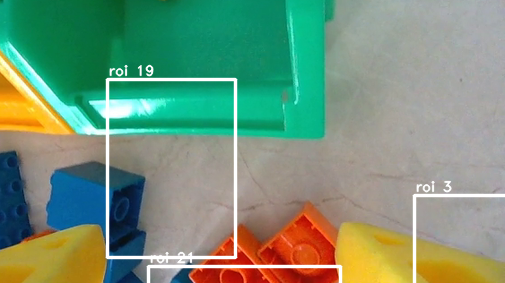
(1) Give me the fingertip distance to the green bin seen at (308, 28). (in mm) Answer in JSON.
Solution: {"value_mm": 64}
